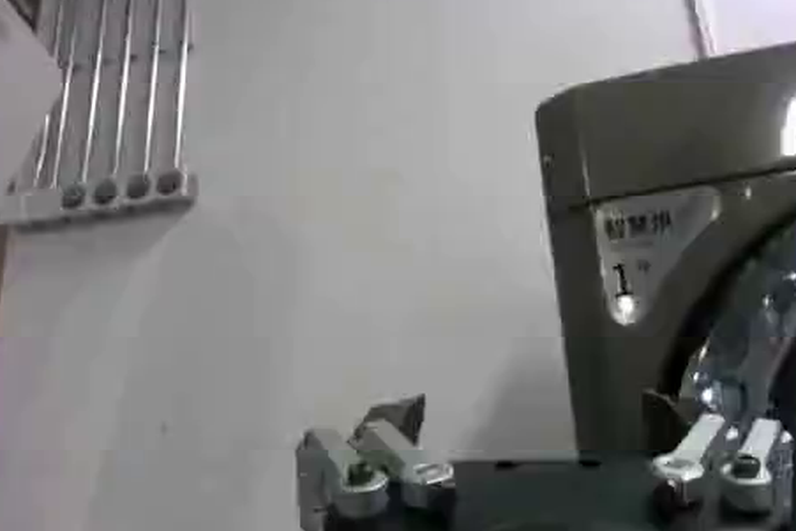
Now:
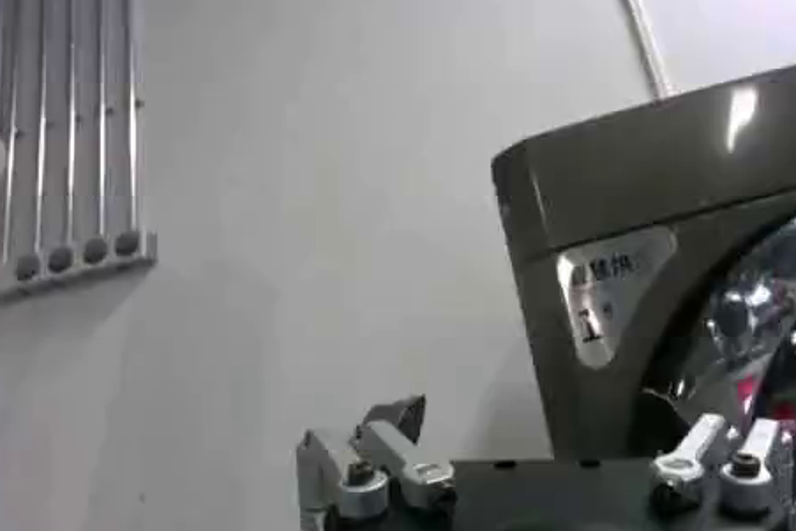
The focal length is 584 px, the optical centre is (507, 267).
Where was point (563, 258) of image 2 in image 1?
[602, 211]
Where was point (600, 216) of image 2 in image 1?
[643, 171]
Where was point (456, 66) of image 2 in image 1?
[506, 32]
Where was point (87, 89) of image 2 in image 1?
[143, 28]
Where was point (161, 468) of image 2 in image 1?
[184, 401]
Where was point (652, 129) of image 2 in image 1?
[703, 86]
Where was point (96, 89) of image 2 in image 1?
[152, 29]
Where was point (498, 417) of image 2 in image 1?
[515, 385]
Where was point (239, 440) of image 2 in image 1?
[260, 382]
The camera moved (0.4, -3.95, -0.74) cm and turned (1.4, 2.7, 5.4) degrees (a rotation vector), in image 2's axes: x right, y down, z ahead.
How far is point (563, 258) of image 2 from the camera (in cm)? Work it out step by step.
In image 1: (602, 211)
Lens distortion: small
Without the rotation = (602, 211) rotated by (-1.4, -2.7, -5.4) degrees = (569, 218)
Shift in y = 218 - 258 = -40 px
Pixels from centre = 218 - 267 = -49 px
Depth = (focal length * move down - pixels from centre * move ahead) / shift = (584 * (-3.95) - (-49) * (-0.74)) / (-40) = (-2306.8 - 36.26) / (-40) = -2343.06 / (-40) = 58.6 cm
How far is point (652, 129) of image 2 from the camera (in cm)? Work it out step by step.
In image 1: (703, 86)
Lens distortion: small
Without the rotation = (703, 86) rotated by (-1.4, -2.7, -5.4) degrees = (655, 88)
Shift in y = 88 - 129 = -41 px
Pixels from centre = 88 - 267 = -179 px
Depth = (focal length * move down - pixels from centre * move ahead) / shift = (584 * (-3.95) - (-179) * (-0.74)) / (-41) = (-2306.8 - 132.46) / (-41) = -2439.26 / (-41) = 59.5 cm
